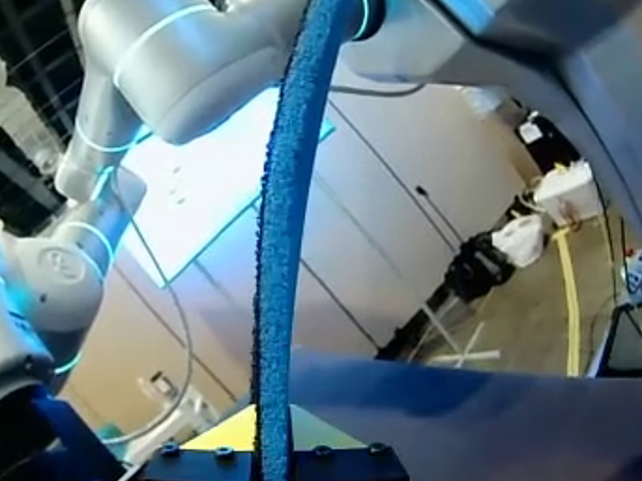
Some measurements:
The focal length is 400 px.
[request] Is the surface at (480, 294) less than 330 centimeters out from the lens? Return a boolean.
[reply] true
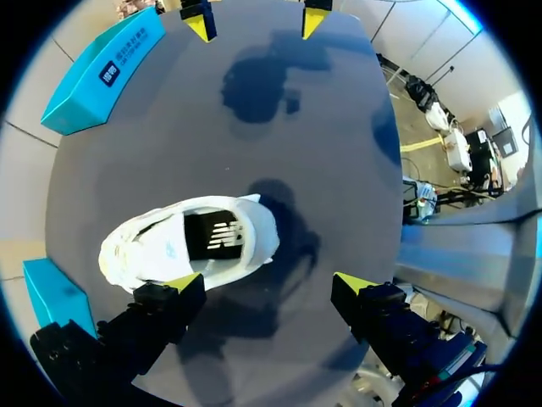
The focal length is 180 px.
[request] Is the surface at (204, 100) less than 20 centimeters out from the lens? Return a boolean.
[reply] false
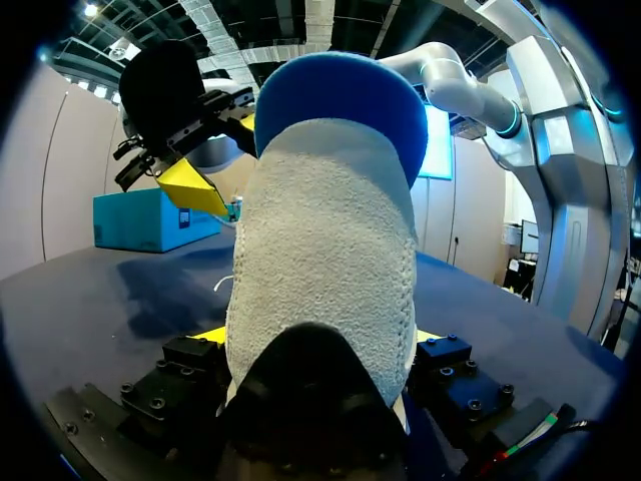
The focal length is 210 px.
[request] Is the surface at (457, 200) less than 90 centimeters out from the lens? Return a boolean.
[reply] false
